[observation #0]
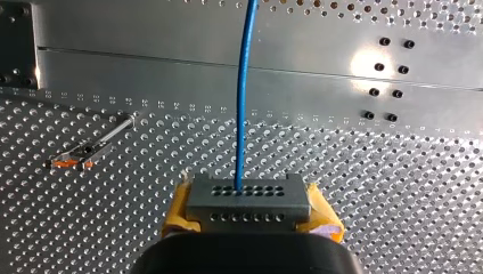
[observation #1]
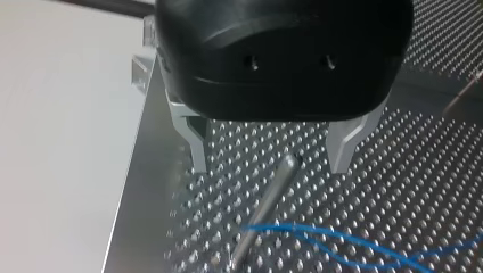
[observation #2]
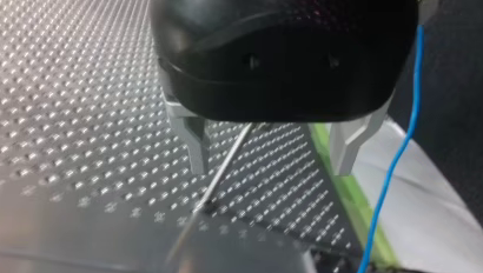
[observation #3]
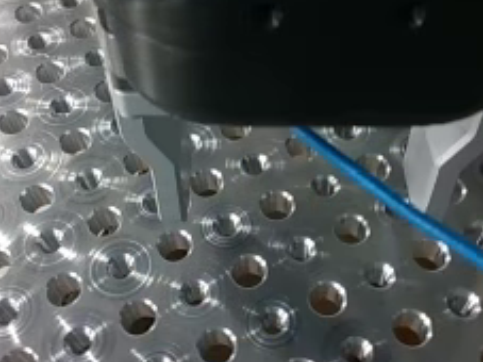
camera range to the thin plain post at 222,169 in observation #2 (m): 0.309
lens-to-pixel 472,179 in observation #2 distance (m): 0.684
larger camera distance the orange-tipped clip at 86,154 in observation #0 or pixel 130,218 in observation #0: pixel 130,218 in observation #0
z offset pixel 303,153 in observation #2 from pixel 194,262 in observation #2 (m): 0.220
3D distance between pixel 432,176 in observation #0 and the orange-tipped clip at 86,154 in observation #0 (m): 0.431
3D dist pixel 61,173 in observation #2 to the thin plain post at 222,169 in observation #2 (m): 0.132
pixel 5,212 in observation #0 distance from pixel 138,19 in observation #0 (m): 0.328
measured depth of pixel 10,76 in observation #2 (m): 0.358
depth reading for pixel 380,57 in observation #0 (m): 0.420
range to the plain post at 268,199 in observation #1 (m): 0.233
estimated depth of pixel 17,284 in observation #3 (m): 0.161
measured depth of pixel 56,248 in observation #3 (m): 0.166
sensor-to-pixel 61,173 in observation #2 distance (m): 0.293
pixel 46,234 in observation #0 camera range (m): 0.492
